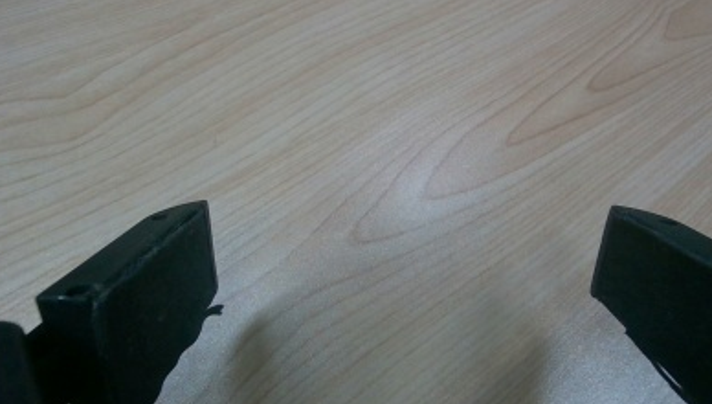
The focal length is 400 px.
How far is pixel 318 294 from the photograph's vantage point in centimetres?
11.3

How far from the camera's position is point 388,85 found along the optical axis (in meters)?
0.161

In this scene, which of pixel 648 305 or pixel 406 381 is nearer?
pixel 648 305

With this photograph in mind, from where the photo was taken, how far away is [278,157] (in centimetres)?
14.1

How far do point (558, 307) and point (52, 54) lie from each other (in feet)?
0.714

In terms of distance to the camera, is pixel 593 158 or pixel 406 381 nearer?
pixel 406 381

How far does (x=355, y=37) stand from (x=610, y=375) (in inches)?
6.16

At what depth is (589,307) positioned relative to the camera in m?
0.110

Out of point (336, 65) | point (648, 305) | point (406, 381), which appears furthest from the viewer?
point (336, 65)

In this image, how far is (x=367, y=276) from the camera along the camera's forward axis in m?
0.116

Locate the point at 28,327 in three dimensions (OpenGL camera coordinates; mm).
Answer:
(-88, -34, -108)

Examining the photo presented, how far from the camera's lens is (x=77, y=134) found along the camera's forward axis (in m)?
0.147

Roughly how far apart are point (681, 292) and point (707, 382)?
0.015 metres

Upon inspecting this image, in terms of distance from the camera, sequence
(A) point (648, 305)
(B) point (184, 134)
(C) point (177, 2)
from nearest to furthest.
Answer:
(A) point (648, 305) → (B) point (184, 134) → (C) point (177, 2)

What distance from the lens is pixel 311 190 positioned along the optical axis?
0.133 m

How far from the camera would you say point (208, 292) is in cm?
8.5

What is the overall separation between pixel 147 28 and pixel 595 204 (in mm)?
198

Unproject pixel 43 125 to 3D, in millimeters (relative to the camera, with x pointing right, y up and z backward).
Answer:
(-116, 28, -150)

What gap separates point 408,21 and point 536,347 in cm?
15.0

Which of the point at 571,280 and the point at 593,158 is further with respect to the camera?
the point at 593,158

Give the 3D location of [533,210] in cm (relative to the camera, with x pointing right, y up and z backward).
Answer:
(5.8, -0.3, -12.8)

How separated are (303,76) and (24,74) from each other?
114 mm

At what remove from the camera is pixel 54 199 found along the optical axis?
0.132 m
